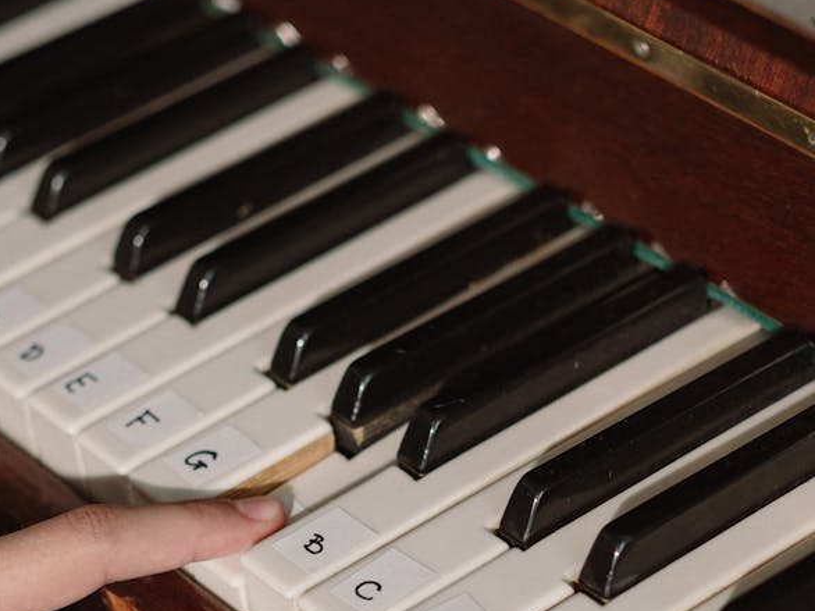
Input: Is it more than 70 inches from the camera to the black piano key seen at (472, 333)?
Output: nope
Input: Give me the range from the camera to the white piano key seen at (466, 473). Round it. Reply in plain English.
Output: Roughly 27 inches from the viewpoint.
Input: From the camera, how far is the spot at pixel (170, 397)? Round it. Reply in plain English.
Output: Roughly 28 inches.
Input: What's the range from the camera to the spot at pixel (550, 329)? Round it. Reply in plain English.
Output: Somewhere near 28 inches.
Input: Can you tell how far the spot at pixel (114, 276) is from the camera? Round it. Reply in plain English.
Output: Roughly 30 inches from the viewpoint.
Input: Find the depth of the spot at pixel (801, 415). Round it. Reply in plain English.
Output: Approximately 27 inches.
